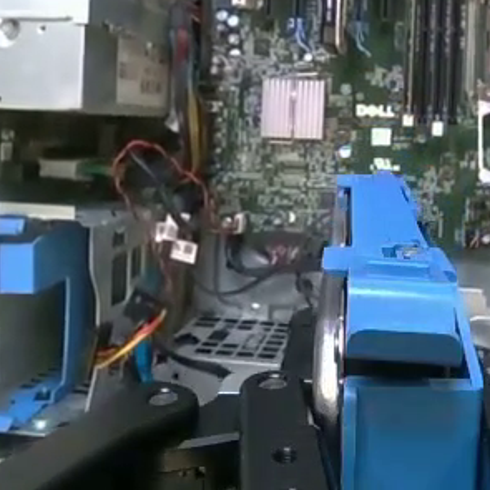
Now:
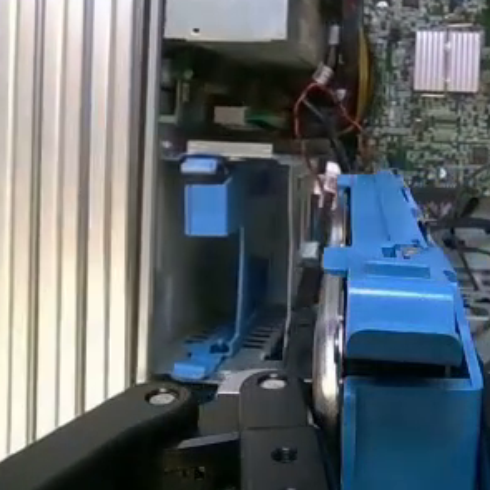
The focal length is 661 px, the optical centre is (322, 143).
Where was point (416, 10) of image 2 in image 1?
[266, 58]
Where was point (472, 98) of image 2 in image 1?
[319, 145]
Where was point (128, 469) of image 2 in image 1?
on the gripper
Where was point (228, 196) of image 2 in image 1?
[36, 255]
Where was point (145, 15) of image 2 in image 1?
out of view
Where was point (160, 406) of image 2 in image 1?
on the gripper
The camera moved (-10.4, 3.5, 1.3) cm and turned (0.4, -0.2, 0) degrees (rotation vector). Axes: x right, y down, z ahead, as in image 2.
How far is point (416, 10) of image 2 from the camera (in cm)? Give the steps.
In image 1: (266, 58)
Lens distortion: small
Without the rotation = (266, 58) rotated by (-0.4, 0.2, 0) degrees = (268, 63)
Shift in x = 268 − 416 = -148 px
Pixels from centre = 268 − 322 = -54 px
Depth = (focal length × move right − pixels from centre × move ahead) / shift = (661 × (-10.4) − (-54) × 1.3) / (-148) = (-6874.4 − (-70.2)) / (-148) = -6804.2 / (-148) = 46.0 cm
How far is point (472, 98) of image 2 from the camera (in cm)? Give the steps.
In image 1: (319, 145)
Lens distortion: small
Without the rotation = (319, 145) rotated by (-0.4, 0.2, 0) degrees = (321, 150)
Shift in x = 321 − 472 = -151 px
Pixels from centre = 321 − 322 = -1 px
Depth = (focal length × move right − pixels from centre × move ahead) / shift = (661 × (-10.4) − (-1) × 1.3) / (-151) = (-6874.4 − (-1.3)) / (-151) = -6873.1 / (-151) = 45.5 cm
